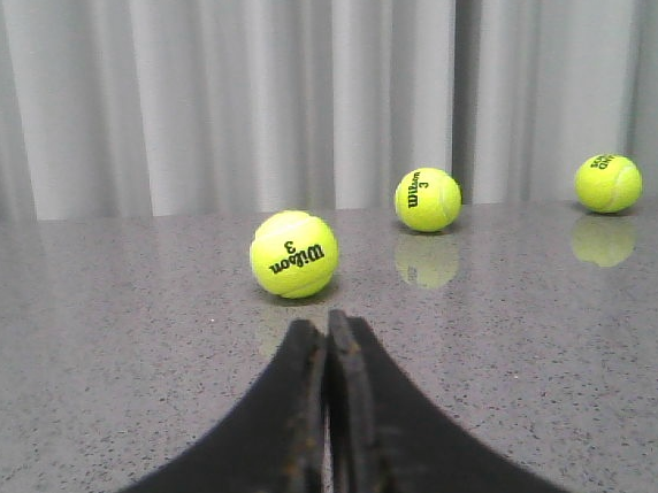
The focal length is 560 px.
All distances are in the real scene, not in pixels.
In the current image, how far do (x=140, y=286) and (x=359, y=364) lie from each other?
0.42 m

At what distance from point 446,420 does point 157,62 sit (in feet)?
2.19

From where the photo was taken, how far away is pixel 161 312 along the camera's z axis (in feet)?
1.42

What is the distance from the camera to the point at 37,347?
0.38 meters

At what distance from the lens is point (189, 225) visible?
67.3cm

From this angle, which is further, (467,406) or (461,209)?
(461,209)

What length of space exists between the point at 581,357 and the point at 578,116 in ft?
1.49

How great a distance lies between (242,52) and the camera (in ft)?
2.20

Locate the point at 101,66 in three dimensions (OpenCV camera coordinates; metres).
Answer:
(-0.276, -0.220, 0.683)

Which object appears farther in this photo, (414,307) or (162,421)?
(414,307)

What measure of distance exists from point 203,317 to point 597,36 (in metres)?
0.57

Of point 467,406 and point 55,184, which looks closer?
point 467,406

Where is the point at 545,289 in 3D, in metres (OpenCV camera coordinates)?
(0.169, 0.033, 0.445)

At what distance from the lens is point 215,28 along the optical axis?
0.67m

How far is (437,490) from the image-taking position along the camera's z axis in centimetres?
6.2

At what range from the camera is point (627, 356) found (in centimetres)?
34.3

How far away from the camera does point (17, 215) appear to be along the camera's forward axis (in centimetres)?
72.6

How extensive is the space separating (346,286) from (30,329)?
23.8 centimetres

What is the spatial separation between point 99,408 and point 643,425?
28.0cm

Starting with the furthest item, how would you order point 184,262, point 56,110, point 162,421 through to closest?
1. point 56,110
2. point 184,262
3. point 162,421

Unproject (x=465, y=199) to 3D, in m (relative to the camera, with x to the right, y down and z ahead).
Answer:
(0.178, -0.062, 0.735)

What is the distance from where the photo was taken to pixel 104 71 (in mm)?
683

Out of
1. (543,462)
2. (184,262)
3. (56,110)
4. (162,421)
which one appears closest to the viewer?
(543,462)
